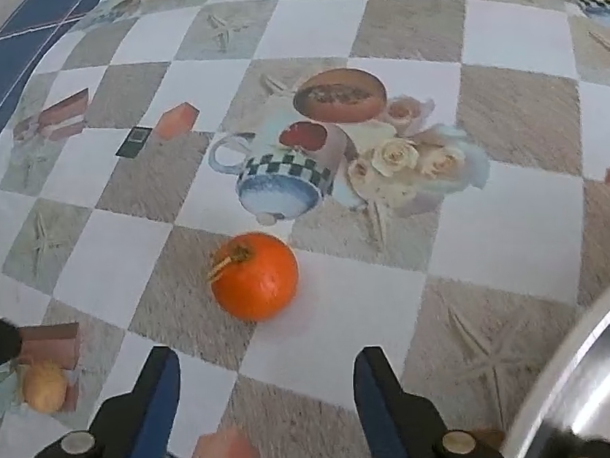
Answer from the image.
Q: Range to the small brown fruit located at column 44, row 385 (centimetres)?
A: 21.1 centimetres
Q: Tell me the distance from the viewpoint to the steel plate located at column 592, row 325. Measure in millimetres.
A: 116 millimetres
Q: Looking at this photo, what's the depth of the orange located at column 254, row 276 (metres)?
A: 0.174 metres
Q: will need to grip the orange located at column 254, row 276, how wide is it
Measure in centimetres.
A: 3.6 centimetres
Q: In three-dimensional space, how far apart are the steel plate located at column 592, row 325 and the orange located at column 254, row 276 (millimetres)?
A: 127 millimetres
